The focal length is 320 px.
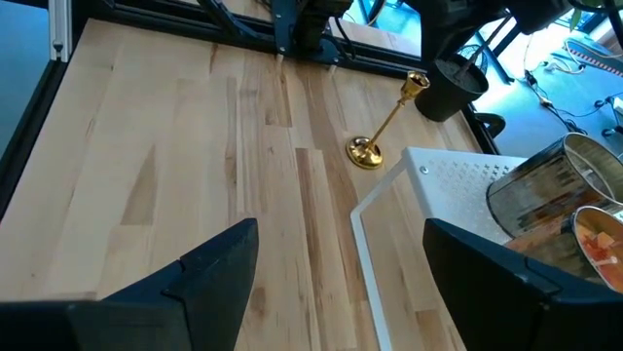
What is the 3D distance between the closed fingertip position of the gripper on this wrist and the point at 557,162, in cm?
26.0

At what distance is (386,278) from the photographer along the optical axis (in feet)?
1.369

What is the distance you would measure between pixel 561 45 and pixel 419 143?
14.324ft

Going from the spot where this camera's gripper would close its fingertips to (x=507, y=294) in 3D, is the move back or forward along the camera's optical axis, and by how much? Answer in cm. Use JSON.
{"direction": "back", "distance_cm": 4.2}

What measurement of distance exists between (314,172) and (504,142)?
7.550 ft

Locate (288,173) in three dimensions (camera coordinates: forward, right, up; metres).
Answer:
(0.458, -0.042, 0.003)

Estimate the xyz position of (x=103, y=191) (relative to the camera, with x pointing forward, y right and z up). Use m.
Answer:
(0.357, -0.245, -0.019)

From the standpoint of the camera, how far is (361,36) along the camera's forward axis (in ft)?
2.399

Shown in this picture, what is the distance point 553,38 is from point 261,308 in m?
4.722

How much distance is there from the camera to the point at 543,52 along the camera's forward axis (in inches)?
136.05

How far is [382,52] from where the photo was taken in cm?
70.0

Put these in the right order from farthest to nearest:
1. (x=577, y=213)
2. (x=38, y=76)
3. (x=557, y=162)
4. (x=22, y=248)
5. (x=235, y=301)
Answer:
(x=38, y=76) → (x=22, y=248) → (x=557, y=162) → (x=577, y=213) → (x=235, y=301)

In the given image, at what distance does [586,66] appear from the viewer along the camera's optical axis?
12.128 feet

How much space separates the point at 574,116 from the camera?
289.1 centimetres

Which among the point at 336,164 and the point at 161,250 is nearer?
the point at 161,250

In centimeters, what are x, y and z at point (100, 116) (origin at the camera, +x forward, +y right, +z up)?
(40.6, -28.3, 7.6)

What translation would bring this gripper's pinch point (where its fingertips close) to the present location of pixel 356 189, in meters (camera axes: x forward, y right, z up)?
(0.374, 0.049, -0.003)

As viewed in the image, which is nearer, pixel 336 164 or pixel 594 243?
pixel 594 243

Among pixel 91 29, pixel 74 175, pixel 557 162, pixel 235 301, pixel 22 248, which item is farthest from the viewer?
pixel 91 29

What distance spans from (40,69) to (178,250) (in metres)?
0.314

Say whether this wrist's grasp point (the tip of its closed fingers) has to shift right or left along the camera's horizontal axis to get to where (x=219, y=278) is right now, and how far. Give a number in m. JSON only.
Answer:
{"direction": "left", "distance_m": 0.033}

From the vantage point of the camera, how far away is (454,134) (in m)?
0.649

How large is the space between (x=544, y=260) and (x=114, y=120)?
0.485m

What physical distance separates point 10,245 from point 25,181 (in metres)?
0.072

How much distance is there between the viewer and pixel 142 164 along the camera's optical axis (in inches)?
15.35

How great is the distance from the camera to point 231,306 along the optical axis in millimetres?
81

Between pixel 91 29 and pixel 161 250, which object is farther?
pixel 91 29
